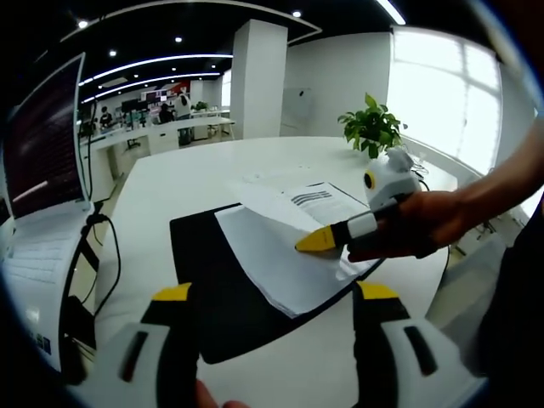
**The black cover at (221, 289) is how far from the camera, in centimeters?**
The depth is 24.2cm.

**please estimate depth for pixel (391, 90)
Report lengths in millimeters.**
Maybe 1751mm.

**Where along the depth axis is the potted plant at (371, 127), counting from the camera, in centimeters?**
Maybe 79.5cm.

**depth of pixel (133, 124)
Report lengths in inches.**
142.4in from the camera.

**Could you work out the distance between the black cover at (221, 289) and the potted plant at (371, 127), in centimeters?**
About 97.6cm.

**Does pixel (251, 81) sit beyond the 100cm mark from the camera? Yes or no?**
yes

